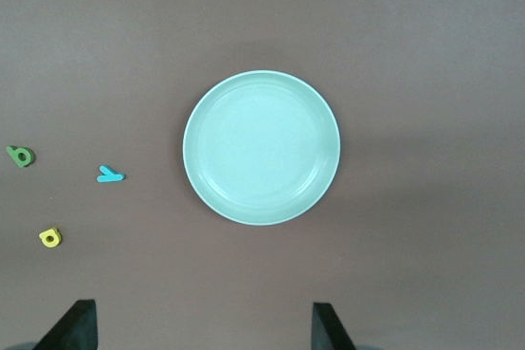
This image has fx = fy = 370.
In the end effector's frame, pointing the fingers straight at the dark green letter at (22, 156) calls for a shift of 26.8 cm left and 5.0 cm up.
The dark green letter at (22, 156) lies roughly 43.5 cm from the fingertips.
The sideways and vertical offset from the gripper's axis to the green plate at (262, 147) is 5.5 cm right and 6.1 cm up.
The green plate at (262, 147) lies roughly 33.8 cm from the fingertips.
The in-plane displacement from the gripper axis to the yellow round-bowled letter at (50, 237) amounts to 24.5 cm left and 6.8 cm down.
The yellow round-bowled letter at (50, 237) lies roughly 43.6 cm from the fingertips.
